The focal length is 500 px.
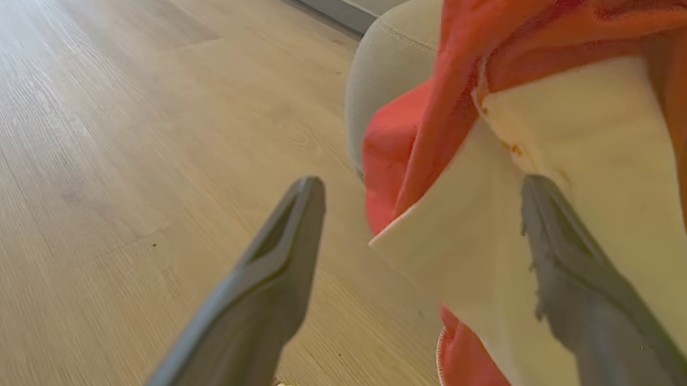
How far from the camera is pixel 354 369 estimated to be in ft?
2.106

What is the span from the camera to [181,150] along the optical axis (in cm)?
98.7

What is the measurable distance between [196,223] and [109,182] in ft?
0.633

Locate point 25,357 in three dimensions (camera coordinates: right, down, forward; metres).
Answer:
(-0.371, 0.191, 0.681)

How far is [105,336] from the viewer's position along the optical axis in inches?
27.48

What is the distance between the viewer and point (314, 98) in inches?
44.39

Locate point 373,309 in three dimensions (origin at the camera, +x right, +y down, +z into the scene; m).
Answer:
(0.041, 0.157, 0.705)

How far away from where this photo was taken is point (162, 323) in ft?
2.324

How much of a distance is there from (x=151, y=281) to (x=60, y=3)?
1158mm

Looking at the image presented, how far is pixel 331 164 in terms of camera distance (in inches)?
37.01

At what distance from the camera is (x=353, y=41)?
1358mm

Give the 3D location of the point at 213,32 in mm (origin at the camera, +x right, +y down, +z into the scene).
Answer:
(-350, -438, 1388)

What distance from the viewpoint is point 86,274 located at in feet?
2.541

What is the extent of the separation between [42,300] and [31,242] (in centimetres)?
12.5

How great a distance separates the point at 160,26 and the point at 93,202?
71.6 centimetres

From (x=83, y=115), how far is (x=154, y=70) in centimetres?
21.0

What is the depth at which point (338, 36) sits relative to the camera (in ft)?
4.519

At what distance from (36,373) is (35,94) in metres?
0.698
